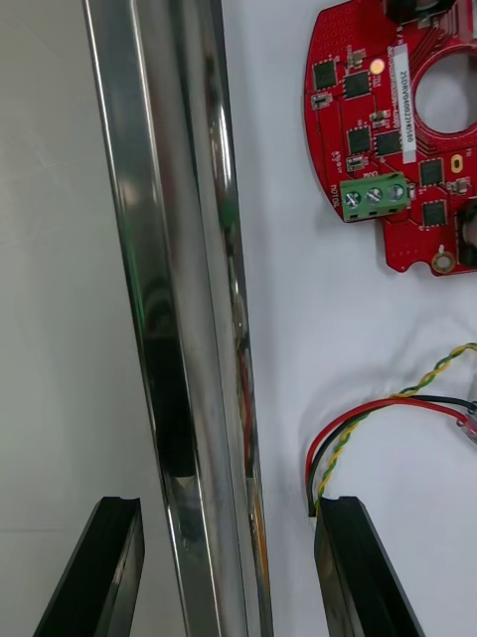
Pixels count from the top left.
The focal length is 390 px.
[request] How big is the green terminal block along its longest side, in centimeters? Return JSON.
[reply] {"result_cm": 1.5}
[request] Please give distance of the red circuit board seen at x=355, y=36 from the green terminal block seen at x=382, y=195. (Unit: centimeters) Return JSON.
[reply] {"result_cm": 4.2}
